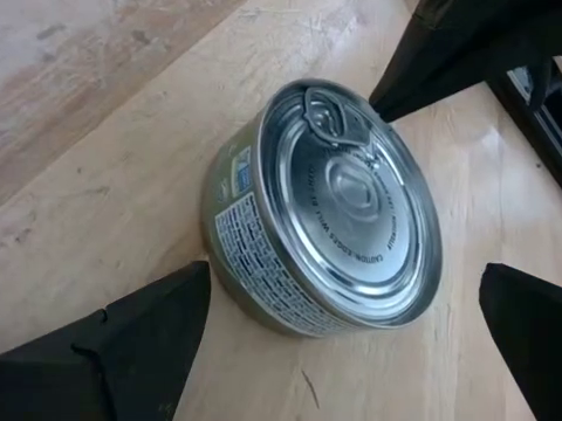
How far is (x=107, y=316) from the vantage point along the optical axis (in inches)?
2.89

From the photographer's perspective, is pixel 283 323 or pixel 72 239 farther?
pixel 283 323

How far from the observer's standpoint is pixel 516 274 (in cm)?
9.0

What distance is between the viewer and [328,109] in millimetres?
120

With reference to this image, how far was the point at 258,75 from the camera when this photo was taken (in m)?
0.14

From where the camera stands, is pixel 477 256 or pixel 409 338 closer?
pixel 409 338

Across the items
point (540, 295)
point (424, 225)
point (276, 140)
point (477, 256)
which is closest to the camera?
point (540, 295)

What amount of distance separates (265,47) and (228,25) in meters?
0.02

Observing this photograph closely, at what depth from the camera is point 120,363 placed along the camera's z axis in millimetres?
67

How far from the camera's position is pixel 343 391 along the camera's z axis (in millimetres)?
123

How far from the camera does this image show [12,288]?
7.8 cm

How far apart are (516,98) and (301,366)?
15.44 inches

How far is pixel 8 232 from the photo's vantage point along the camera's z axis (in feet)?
0.26

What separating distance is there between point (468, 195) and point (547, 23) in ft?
0.45

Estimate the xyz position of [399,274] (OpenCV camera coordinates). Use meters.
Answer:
(0.037, 0.020, 0.114)

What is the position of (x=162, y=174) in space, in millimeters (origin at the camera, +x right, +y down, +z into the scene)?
(-32, -10, 106)

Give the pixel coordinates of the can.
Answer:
(322, 209)

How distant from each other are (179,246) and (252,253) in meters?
0.02
